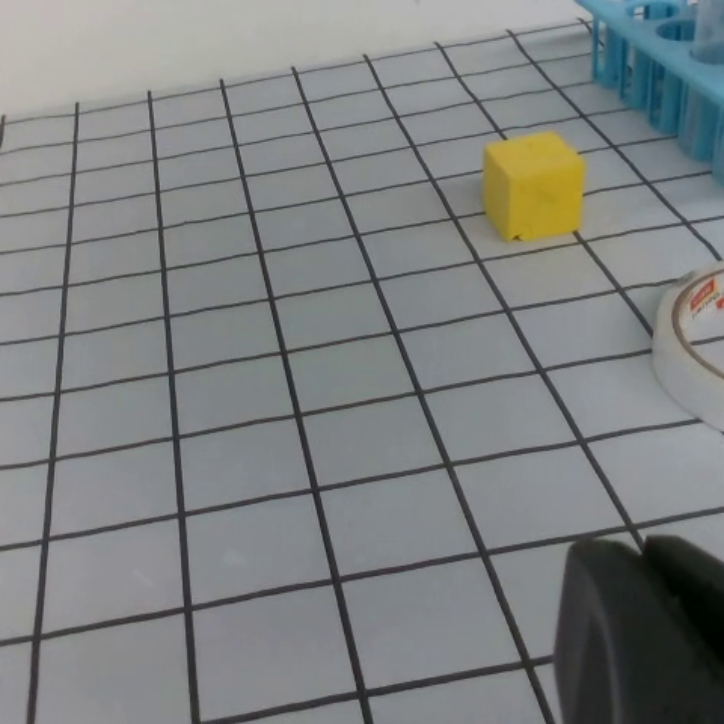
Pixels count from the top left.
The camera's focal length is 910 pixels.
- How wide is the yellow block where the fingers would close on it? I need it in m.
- ~0.049 m.
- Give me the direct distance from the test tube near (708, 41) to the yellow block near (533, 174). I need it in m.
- ~0.124 m.
